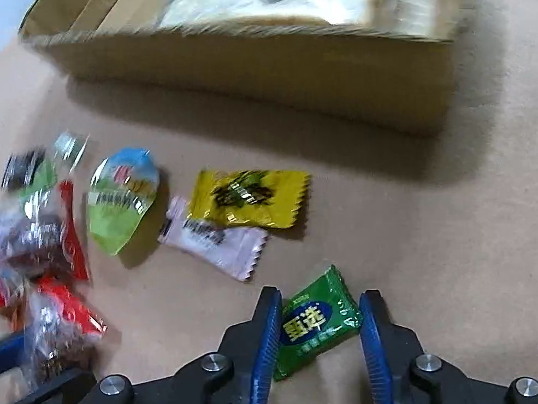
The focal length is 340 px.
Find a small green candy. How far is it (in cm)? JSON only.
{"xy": [318, 331], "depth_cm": 11.8}
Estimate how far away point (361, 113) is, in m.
0.128
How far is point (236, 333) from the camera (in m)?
0.092
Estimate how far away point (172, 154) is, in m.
0.151
